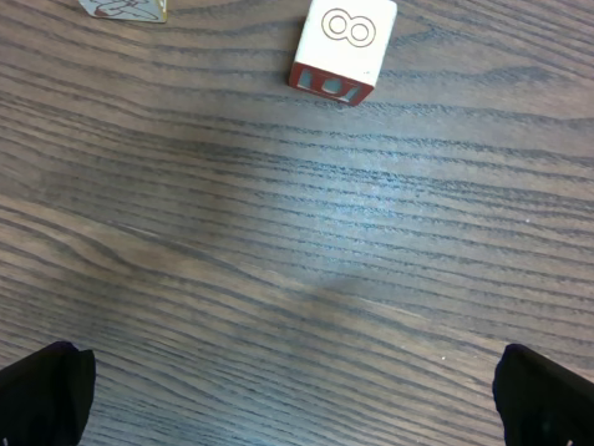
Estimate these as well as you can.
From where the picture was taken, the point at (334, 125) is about 174 millimetres away.
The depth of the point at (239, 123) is 169 millimetres.
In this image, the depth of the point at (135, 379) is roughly 167 millimetres.
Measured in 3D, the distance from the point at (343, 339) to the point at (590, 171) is 134 millimetres.
